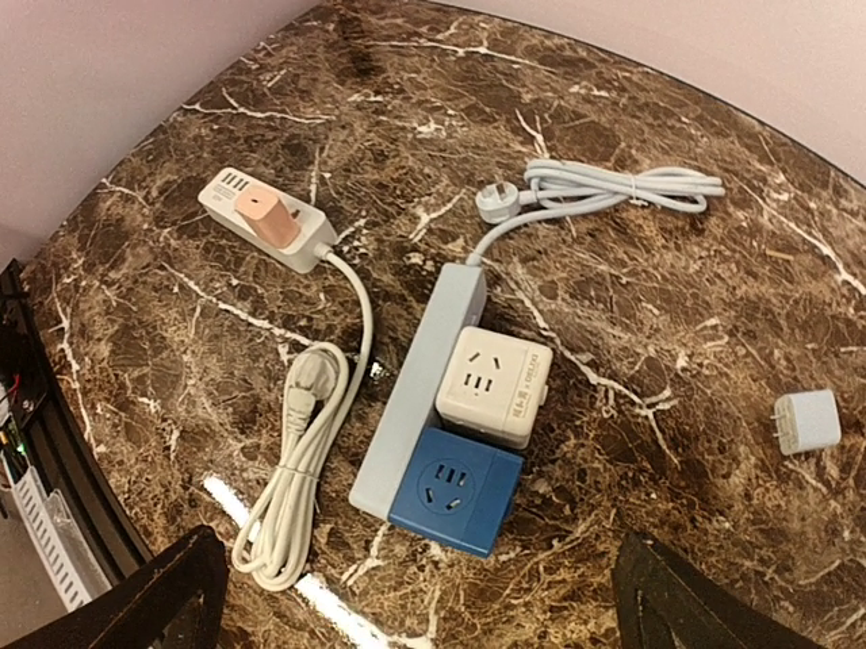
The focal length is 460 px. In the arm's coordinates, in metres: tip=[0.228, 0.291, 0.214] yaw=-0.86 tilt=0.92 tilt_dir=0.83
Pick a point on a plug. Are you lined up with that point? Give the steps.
Plug: at (497, 202)
Going straight down, the gripper lands at: (465, 548)
Gap right in the image ≈ 0.033 m
Gap up in the image ≈ 0.256 m
Image right, in the arm's axes = (cos(yaw), sin(yaw)) = (cos(-0.86), sin(-0.86)) = (0.652, -0.758)
Image up, in the arm's axes = (-sin(yaw), cos(yaw)) = (0.758, 0.652)
Move = gap right × image right + gap up × image up = 0.033 × (0.652, -0.758) + 0.256 × (0.758, 0.652) = (0.216, 0.142) m
Target = tip + move = (0.228, 0.291) + (0.216, 0.142) = (0.444, 0.433) m
Length of the move = √(0.216² + 0.142²) = 0.258 m
Lined up (within 0.02 m)? 0.258 ≥ 0.02, so no
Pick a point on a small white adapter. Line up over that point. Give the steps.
Small white adapter: at (494, 384)
Going straight down, the gripper lands at: (465, 548)
Gap right in the image ≈ 0.019 m
Gap up in the image ≈ 0.092 m
Image right, in the arm's axes = (cos(yaw), sin(yaw)) = (cos(-0.86), sin(-0.86)) = (0.652, -0.758)
Image up, in the arm's axes = (-sin(yaw), cos(yaw)) = (0.758, 0.652)
Move = gap right × image right + gap up × image up = 0.019 × (0.652, -0.758) + 0.092 × (0.758, 0.652) = (0.082, 0.046) m
Target = tip + move = (0.228, 0.291) + (0.082, 0.046) = (0.310, 0.337) m
Length of the move = √(0.082² + 0.046²) = 0.094 m
Lined up already (within 0.02 m)? 0.094 ≥ 0.02, so no
